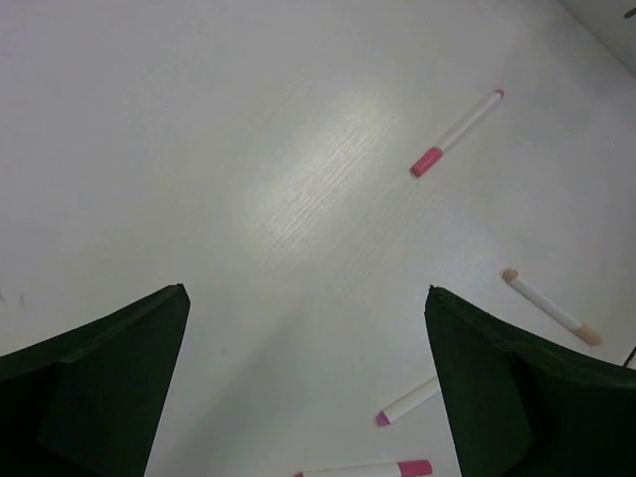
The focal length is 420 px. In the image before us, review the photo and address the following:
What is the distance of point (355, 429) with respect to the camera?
36.2 cm

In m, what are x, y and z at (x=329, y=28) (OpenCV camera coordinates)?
(0.011, -0.193, 0.384)

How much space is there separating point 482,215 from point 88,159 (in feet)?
1.151

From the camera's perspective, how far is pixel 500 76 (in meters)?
0.413

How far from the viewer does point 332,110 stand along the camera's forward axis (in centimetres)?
37.9

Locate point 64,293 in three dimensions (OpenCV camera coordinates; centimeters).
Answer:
(-20.0, 4.3, 32.7)

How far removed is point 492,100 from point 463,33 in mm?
72

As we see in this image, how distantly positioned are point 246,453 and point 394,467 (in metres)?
0.131

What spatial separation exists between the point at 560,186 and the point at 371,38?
23.9cm

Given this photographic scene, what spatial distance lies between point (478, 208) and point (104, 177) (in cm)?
33.3

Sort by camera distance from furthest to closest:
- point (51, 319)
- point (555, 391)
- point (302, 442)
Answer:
point (302, 442) → point (51, 319) → point (555, 391)

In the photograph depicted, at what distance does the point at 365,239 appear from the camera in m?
0.376

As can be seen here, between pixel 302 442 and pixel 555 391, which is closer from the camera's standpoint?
pixel 555 391

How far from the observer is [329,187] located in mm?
373

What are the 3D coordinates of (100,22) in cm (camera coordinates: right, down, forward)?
(-18.0, -17.9, 34.7)

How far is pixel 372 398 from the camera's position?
14.43 inches

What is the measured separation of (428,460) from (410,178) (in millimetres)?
258

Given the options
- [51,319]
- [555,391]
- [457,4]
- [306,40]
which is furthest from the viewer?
[457,4]

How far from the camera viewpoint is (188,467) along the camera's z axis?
1.096ft

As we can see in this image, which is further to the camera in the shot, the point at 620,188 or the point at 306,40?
the point at 620,188

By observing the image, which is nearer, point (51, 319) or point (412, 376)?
point (51, 319)

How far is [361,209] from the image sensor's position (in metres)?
0.377

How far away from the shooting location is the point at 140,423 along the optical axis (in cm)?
11.3
